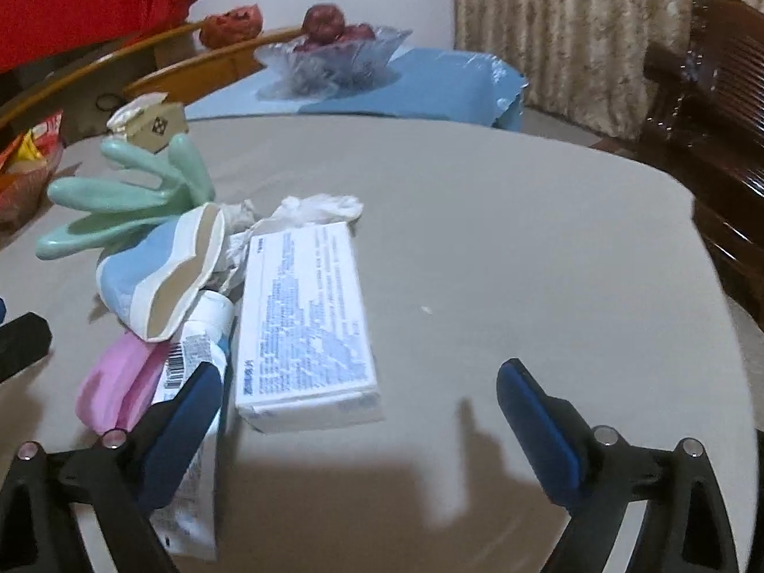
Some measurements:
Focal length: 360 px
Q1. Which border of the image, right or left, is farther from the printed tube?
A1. right

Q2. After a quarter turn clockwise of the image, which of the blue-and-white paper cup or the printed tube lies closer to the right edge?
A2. the blue-and-white paper cup

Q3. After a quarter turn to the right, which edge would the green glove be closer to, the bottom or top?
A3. top

